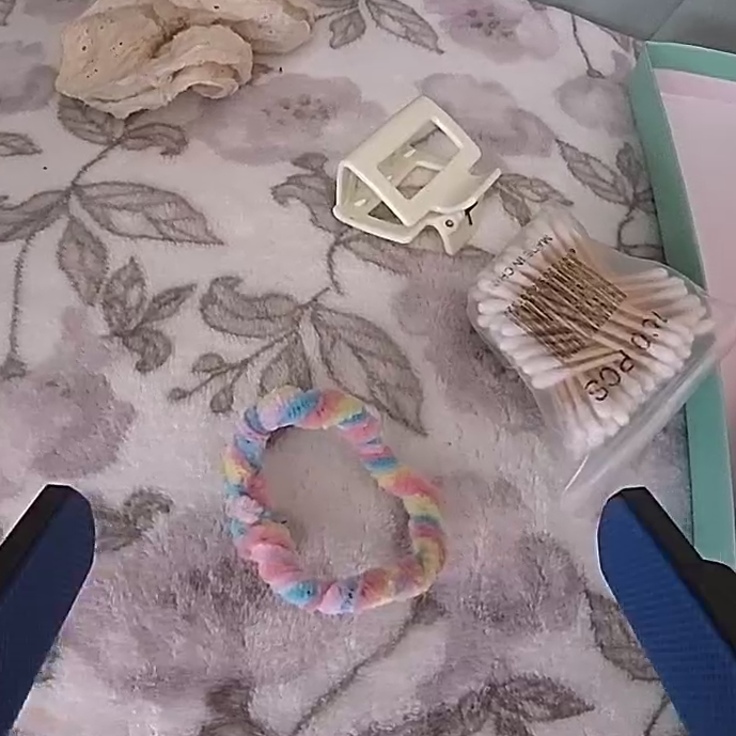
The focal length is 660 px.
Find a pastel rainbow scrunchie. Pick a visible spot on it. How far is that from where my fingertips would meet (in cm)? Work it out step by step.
Where the fingertips would meet: pixel (340, 484), depth ≈ 13.1 cm
Pastel rainbow scrunchie: pixel (259, 535), depth ≈ 17.1 cm
Forward = object depth - fingertip depth = 17.1 - 13.1 = 4.0 cm
Right of the fingertips ≈ -2.2 cm
Down from the fingertips ≈ 2.6 cm
Total distance = sqrt(forward^2 + right^2 + down^2) = sqrt(4.0^2 + (-2.2)^2 + 2.6^2) = 5.3 cm
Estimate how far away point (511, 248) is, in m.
0.217
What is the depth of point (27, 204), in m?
0.232
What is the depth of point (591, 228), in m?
0.259
